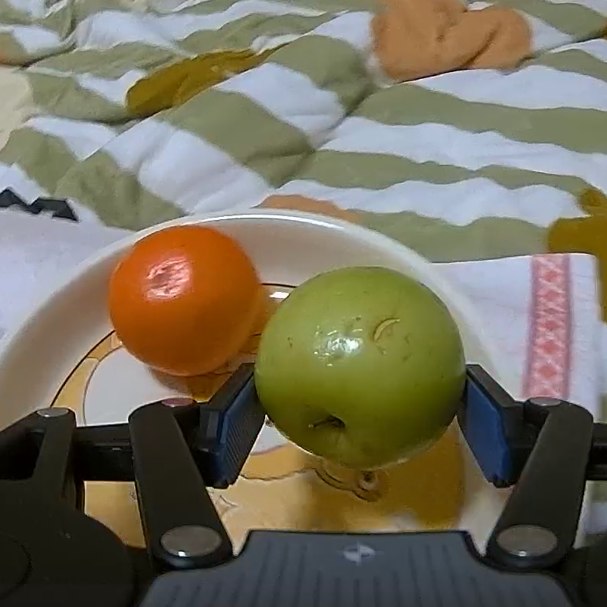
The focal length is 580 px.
[request] To keep the green apple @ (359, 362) from colliding with the orange @ (185, 299), which sideways direction in the image should it not be moved, left or right?
[reply] left
[request] If the lens is focused on the green apple, should I tell the photographer to turn the focus nearer or farther to sharpen the orange @ (185, 299)?
[reply] farther
[request] If the orange @ (185, 299) and the green apple exchange spots in this image, where does the green apple sit relative to the orange @ (185, 299), right or left?
[reply] left
